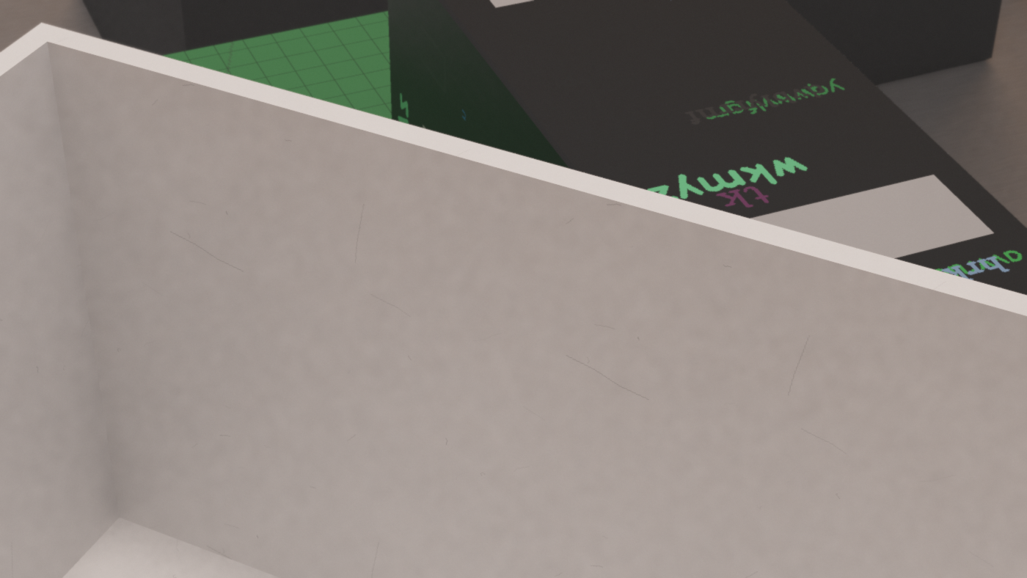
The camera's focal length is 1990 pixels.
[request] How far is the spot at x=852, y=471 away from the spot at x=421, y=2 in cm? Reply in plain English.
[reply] Looks like 20.3 cm.
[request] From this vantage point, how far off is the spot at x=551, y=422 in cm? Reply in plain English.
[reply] Roughly 35.2 cm.
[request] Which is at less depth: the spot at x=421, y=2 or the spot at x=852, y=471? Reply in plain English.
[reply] The spot at x=852, y=471 is nearer.
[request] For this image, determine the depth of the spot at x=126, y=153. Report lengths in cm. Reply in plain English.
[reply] 36.4 cm or so.
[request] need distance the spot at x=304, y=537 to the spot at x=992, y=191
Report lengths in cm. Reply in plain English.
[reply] Approximately 144.9 cm.
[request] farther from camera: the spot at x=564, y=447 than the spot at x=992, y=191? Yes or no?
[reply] no
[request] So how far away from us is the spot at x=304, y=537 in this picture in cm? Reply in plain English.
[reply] Roughly 40.2 cm.
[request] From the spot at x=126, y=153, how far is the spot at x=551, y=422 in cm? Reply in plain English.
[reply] About 9.2 cm.
